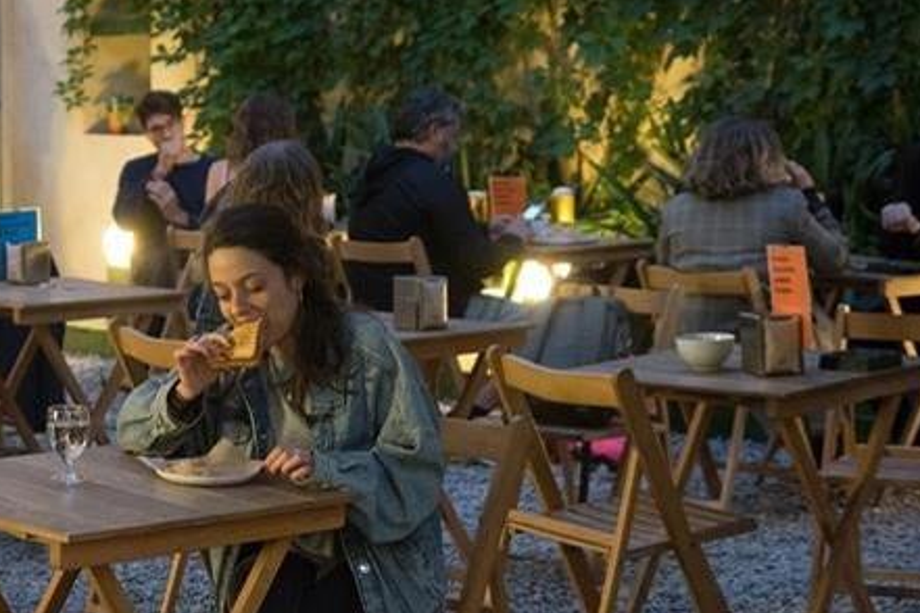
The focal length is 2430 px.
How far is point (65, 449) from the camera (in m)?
4.266
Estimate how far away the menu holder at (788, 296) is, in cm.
573.8
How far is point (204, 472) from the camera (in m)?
4.164
